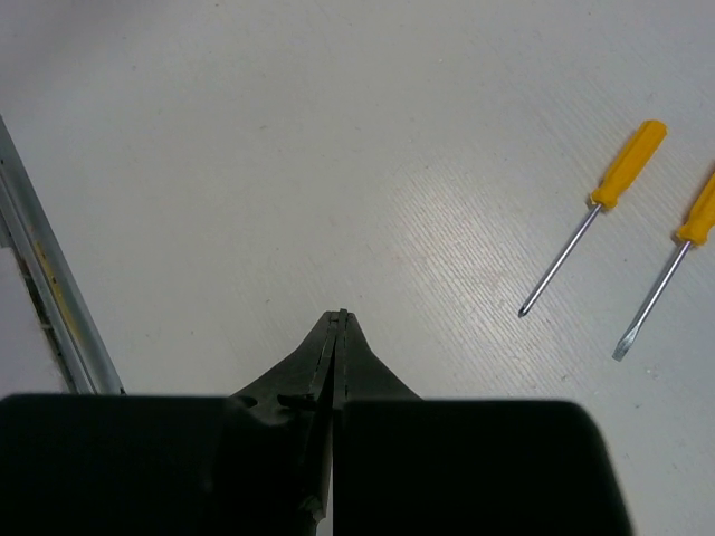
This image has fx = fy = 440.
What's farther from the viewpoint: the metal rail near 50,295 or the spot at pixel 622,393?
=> metal rail near 50,295
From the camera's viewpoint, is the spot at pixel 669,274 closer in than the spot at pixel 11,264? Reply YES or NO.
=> YES.
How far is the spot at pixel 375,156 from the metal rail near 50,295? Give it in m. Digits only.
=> 0.296
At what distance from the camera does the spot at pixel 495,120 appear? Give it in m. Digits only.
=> 0.330
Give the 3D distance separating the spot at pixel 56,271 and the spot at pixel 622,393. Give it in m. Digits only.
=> 0.448
